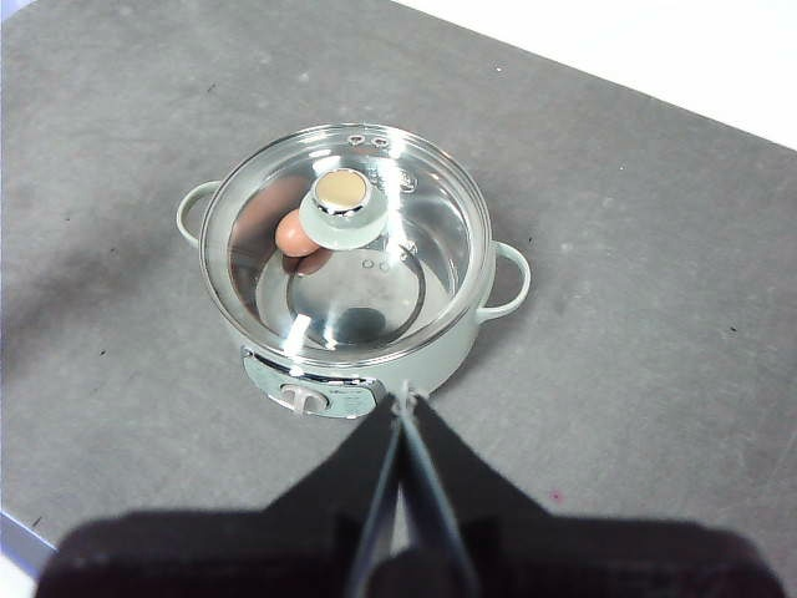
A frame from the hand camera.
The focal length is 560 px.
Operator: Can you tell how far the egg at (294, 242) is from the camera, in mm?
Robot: approx. 524 mm
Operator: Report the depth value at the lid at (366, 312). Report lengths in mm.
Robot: approx. 556 mm
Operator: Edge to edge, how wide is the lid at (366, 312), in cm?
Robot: approx. 23.2 cm
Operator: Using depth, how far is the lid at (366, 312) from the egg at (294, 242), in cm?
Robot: approx. 9.8 cm
